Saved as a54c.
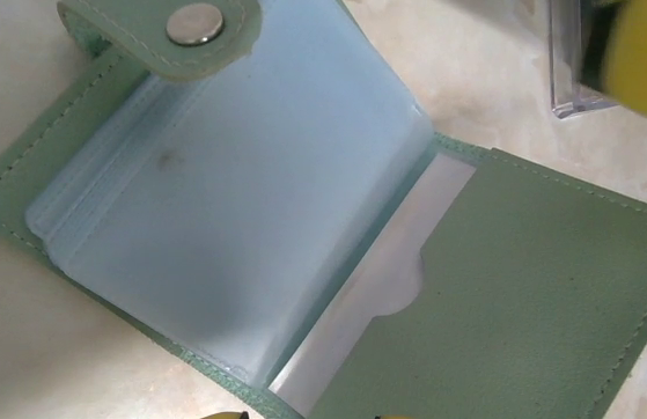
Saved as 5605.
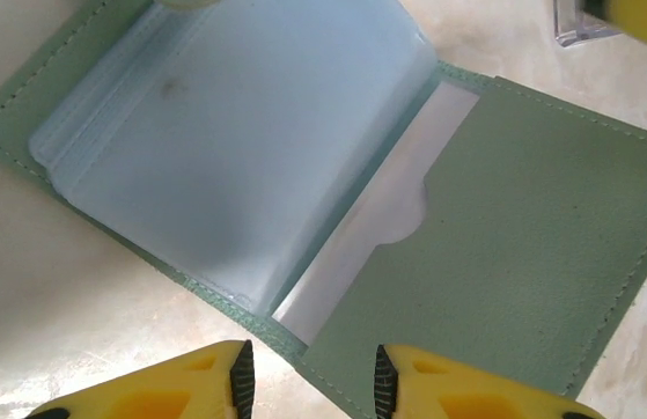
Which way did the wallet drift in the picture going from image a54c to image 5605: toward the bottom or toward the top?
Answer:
toward the top
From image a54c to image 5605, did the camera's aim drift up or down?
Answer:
down
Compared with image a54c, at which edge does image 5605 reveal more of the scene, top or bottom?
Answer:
bottom
